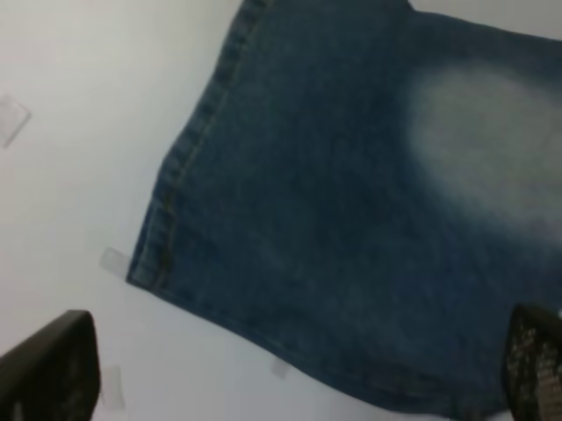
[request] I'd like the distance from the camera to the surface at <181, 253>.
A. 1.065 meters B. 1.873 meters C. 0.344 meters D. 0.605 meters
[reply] C
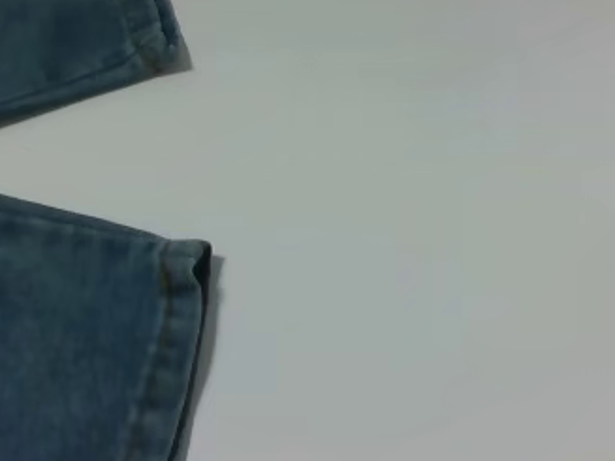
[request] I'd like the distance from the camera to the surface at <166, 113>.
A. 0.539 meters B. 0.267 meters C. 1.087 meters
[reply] A
